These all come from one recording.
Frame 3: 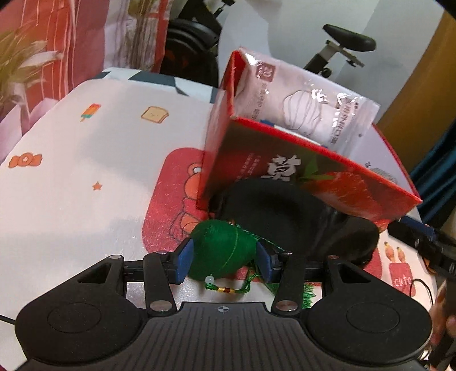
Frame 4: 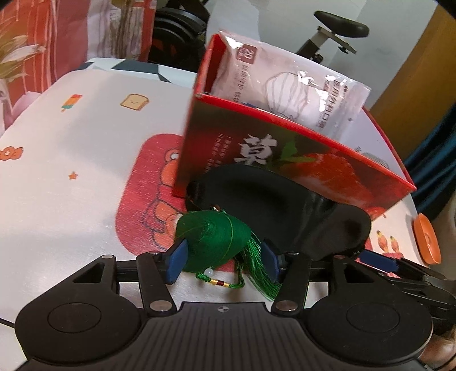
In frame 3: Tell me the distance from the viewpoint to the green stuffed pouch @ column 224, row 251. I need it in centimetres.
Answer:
roughly 16.1 centimetres
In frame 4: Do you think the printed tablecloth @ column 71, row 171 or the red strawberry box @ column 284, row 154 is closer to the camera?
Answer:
the red strawberry box
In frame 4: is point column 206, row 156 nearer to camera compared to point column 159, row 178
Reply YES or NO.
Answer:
YES
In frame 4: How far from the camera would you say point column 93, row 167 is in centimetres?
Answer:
roughly 21.5 centimetres
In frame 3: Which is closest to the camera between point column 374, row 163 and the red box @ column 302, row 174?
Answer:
the red box @ column 302, row 174
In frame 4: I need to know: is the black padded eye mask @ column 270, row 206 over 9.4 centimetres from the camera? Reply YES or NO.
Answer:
YES
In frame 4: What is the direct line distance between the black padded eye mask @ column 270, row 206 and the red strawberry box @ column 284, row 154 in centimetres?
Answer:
roughly 4.8 centimetres
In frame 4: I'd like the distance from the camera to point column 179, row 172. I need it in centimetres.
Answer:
roughly 19.7 centimetres
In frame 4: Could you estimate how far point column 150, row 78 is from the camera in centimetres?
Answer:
roughly 35.9 centimetres
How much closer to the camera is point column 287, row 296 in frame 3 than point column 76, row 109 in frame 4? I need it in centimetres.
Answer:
19.2 centimetres
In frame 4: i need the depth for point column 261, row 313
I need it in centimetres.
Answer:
roughly 5.6 centimetres
